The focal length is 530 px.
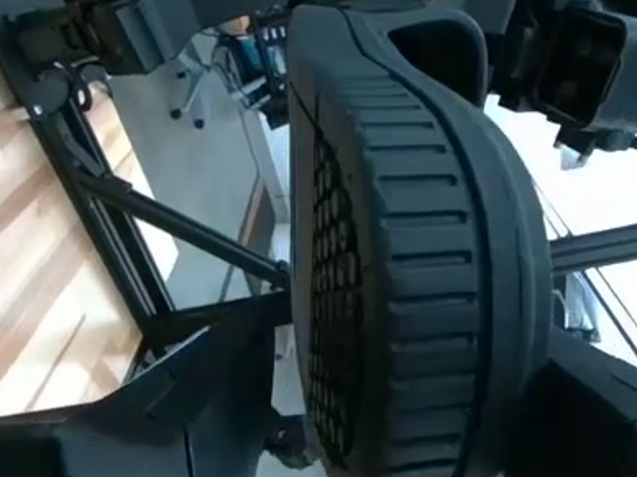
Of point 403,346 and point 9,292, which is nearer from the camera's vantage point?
point 403,346

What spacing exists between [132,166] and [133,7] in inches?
12.33

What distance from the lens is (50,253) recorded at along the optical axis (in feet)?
1.756

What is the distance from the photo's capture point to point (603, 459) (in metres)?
0.062

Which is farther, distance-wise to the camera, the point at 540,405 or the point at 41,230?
the point at 41,230

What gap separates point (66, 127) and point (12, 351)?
23.6 centimetres

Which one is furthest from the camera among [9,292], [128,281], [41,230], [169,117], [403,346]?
[169,117]

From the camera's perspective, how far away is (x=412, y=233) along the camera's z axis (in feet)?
0.222

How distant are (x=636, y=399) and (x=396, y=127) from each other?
4.5 cm

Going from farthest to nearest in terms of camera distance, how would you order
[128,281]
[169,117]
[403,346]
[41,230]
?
[169,117]
[128,281]
[41,230]
[403,346]

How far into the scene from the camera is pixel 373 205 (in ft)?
0.225

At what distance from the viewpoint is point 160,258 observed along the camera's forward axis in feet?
2.477

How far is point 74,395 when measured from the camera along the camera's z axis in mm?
531

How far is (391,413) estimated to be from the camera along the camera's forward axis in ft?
0.236

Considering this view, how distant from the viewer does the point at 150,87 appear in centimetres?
294.9

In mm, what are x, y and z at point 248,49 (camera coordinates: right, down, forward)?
(-434, -1178, 3281)

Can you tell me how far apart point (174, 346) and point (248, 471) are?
64.4cm

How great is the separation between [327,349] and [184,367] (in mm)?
28

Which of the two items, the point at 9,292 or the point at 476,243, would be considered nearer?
the point at 476,243

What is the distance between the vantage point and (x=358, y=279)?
0.074 metres

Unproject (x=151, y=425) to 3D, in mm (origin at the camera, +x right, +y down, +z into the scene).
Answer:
(-18, 20, 58)

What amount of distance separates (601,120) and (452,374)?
204mm

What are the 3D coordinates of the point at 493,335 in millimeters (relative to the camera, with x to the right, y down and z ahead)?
(23, 13, 69)
